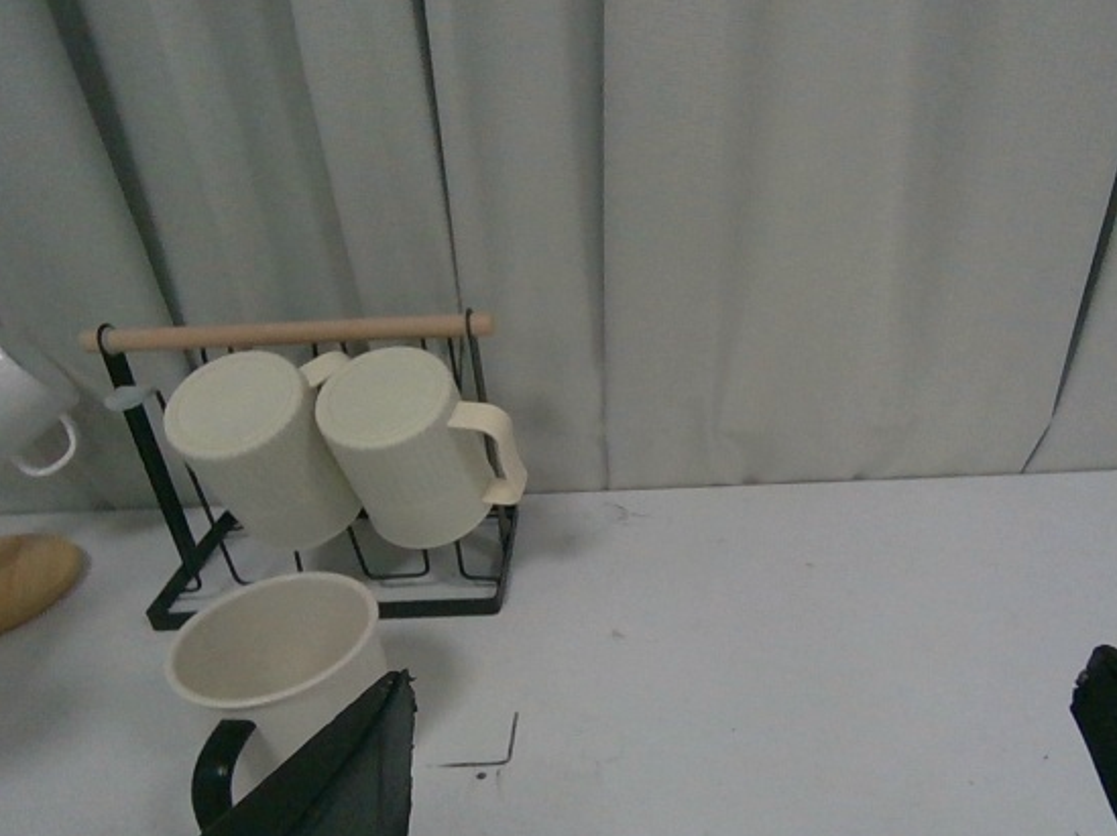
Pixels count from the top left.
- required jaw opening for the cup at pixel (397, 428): 3.3 inches.
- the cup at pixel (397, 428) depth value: 16.6 inches.
